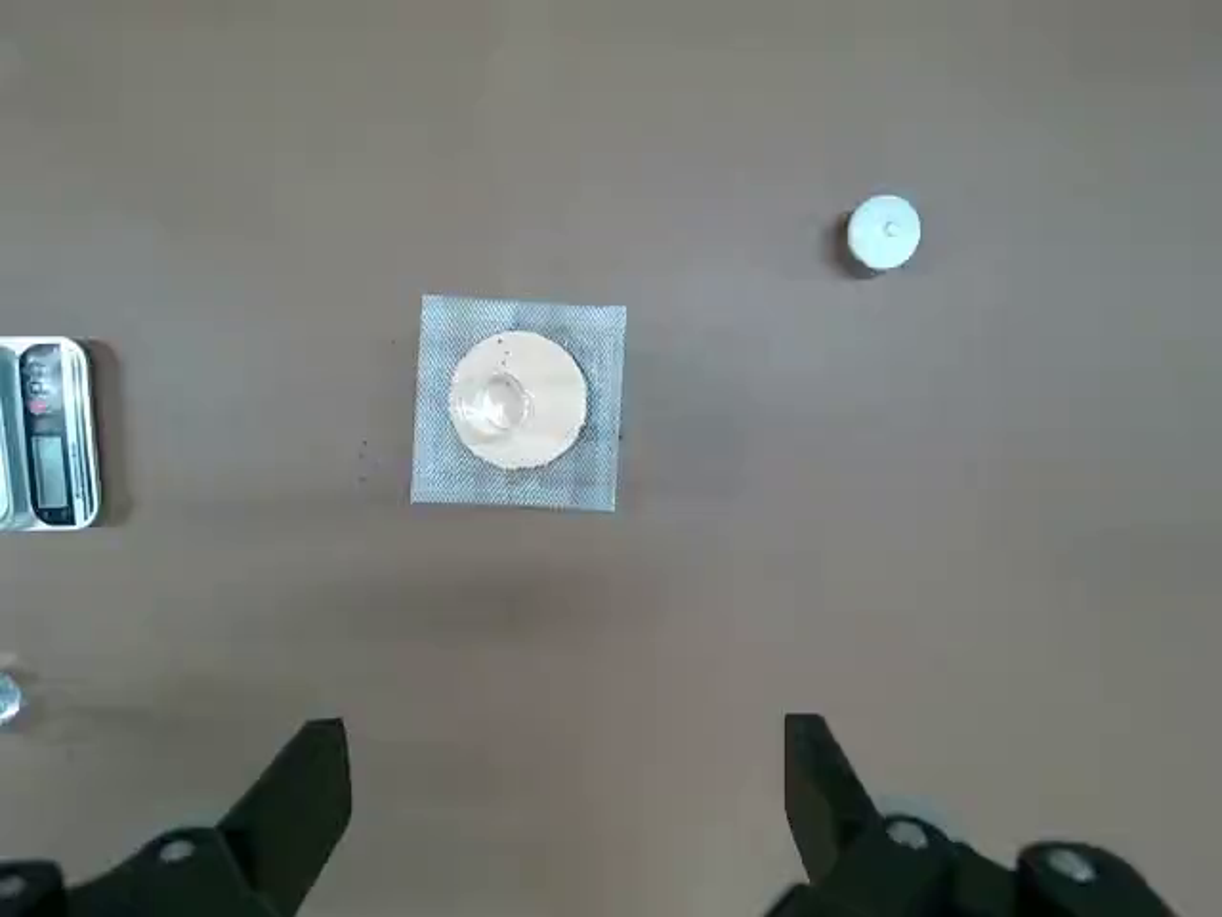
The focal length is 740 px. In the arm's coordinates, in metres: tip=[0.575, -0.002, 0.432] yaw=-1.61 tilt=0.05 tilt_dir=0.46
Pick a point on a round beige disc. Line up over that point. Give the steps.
Round beige disc: pixel (516, 386)
Spot straight below the gripper: (612, 513)
Offset right in the image ≈ -0.056 m
Offset up in the image ≈ 0.079 m
Image right, in the arm's axes = (cos(yaw), sin(yaw)) = (cos(-1.61), sin(-1.61)) = (-0.039, -0.999)
Image up, in the arm's axes = (-sin(yaw), cos(yaw)) = (0.999, -0.039)
Move = offset right × image right + offset up × image up = -0.056 × (-0.039, -0.999) + 0.079 × (0.999, -0.039) = (0.081, 0.053) m
New position = tip + move = (0.575, -0.002) + (0.081, 0.053) = (0.656, 0.051) m
Length of the move = √(0.081² + 0.053²) = 0.097 m
Lined up before the move (within 0.02 m)? 0.097 ≥ 0.02, so no
